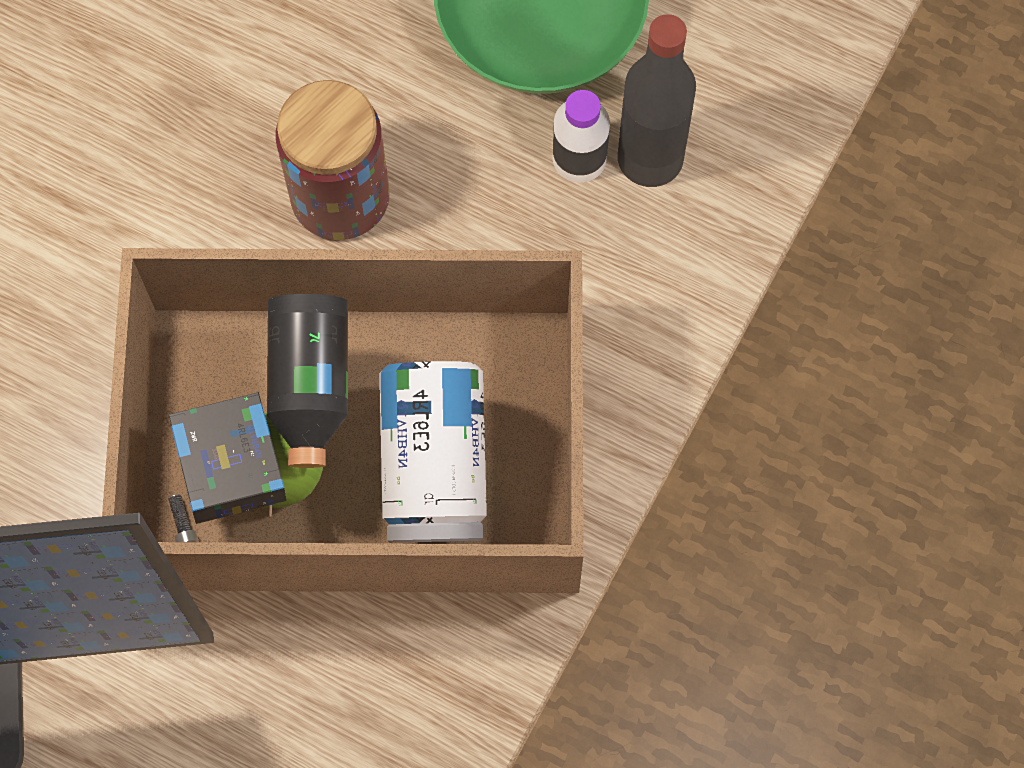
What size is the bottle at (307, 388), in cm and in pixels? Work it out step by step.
Actual size: about 13.9 cm
Edge pixels: (307, 294), (307, 467)
Size in the image = 467 - 294 = 173 px
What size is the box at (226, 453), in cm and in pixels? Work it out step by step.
Actual size: about 9.2 cm
Edge pixels: (214, 403), (241, 511)
Size in the image = sqrt((241 - 214)^2 + (511 - 403)^2) = 111 px
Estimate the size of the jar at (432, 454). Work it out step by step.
Actual size: about 14.4 cm
Edge pixels: (430, 361), (435, 541)
Size in the image = sqrt((435 - 430)^2 + (541 - 361)^2) = 180 px
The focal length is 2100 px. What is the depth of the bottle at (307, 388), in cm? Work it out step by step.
Distance = focal length * actual size / size in the image = 2100 * 13.9 / 173 = 168.7 cm
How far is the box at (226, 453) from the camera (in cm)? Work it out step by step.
Distance = focal length * actual size / size in the image = 2100 * 9.2 / 111 = 174.1 cm
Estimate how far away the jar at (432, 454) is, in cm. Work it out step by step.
Distance = focal length * actual size / size in the image = 2100 * 14.4 / 180 = 168.0 cm
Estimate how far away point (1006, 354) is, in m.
2.589
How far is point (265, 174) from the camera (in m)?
1.888
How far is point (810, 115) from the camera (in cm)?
190.6
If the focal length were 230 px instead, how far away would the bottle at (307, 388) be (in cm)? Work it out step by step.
Distance = focal length * actual size / size in the image = 230 * 13.9 / 173 = 18.5 cm
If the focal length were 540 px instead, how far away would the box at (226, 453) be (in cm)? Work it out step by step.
Distance = focal length * actual size / size in the image = 540 * 9.2 / 111 = 44.8 cm
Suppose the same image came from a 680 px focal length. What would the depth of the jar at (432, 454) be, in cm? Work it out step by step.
Distance = focal length * actual size / size in the image = 680 * 14.4 / 180 = 54.4 cm
